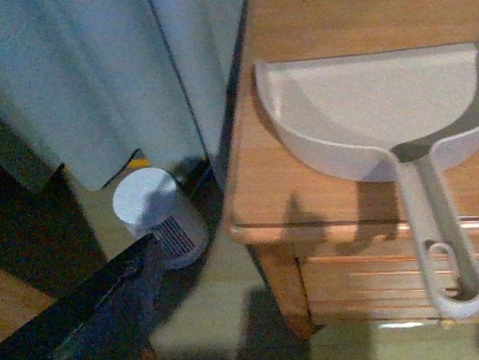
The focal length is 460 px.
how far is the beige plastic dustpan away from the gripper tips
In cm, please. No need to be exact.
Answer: 33
